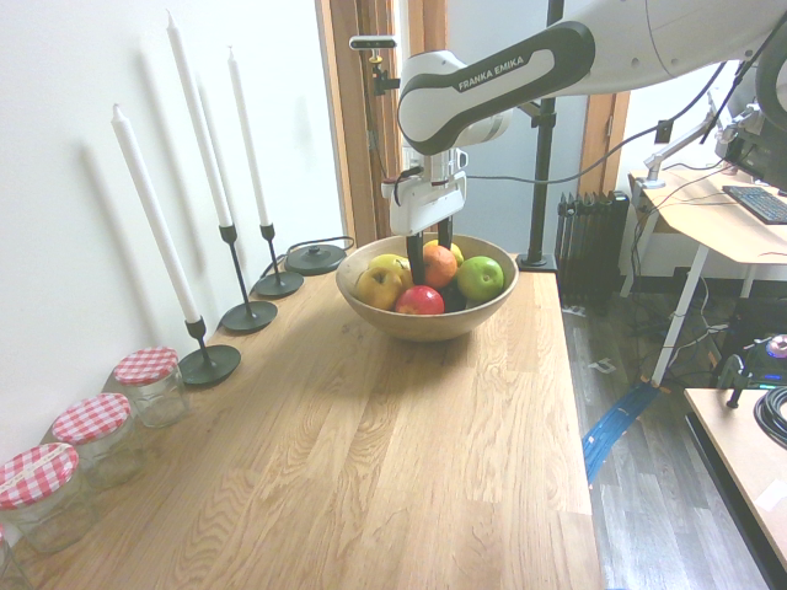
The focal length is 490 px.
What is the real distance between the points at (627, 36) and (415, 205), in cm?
34.4
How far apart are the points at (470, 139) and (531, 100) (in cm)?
11.9
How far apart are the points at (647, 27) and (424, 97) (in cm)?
24.1
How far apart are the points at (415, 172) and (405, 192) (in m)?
0.04
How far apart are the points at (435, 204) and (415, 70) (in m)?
0.20
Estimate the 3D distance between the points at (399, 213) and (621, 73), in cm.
33.7
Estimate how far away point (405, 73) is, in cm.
70.3
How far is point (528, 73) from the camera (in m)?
0.52
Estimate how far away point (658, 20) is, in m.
0.46
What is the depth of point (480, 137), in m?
0.66
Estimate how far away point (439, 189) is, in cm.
79.3
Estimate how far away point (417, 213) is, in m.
0.74
